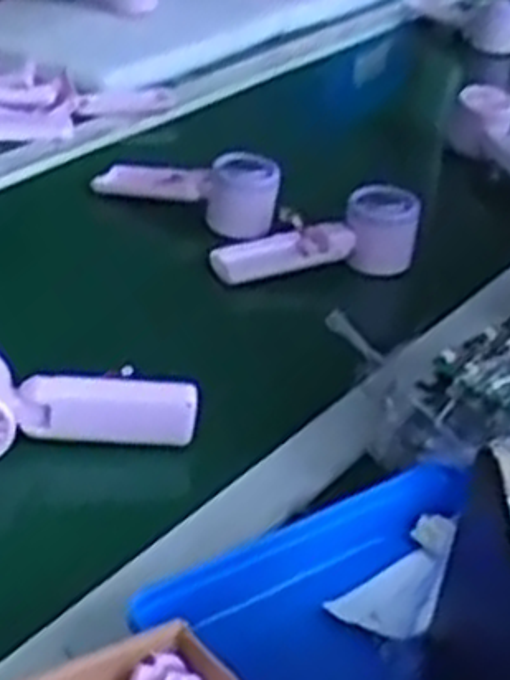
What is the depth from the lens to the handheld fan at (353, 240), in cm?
99.0
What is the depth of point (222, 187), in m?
1.030
